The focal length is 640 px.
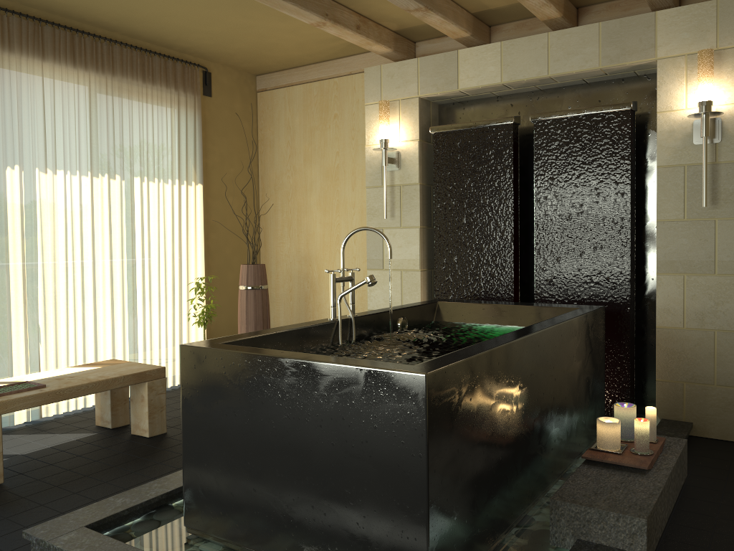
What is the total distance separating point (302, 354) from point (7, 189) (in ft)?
9.03

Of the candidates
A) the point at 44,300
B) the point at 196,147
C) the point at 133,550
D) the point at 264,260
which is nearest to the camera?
the point at 133,550

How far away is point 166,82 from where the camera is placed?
492cm

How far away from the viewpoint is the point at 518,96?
4417 mm

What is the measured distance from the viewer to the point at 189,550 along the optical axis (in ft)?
7.63

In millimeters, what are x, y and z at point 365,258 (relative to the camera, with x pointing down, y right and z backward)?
(-59, -9, -5203)

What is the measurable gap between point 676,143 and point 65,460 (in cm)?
377

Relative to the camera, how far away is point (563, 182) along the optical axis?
3.99 m

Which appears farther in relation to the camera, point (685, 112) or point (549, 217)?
point (549, 217)

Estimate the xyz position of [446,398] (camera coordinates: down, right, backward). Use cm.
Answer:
(41, 24, -194)

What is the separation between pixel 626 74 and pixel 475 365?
2.69m

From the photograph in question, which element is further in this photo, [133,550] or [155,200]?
[155,200]

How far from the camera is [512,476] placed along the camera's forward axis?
242cm

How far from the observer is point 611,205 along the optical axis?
151 inches

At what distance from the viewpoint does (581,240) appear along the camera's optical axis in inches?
155

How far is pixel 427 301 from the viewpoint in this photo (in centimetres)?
401

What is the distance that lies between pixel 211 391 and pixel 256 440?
0.26 m

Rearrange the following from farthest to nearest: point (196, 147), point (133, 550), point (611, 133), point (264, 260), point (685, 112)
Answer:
point (264, 260) → point (196, 147) → point (611, 133) → point (685, 112) → point (133, 550)

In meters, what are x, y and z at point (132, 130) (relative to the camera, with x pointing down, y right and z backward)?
(-0.99, -1.72, -4.66)

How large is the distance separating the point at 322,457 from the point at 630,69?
3071 millimetres

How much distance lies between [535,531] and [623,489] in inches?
14.4

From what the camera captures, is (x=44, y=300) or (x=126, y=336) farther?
(x=126, y=336)

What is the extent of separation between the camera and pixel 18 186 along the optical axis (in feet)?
13.1
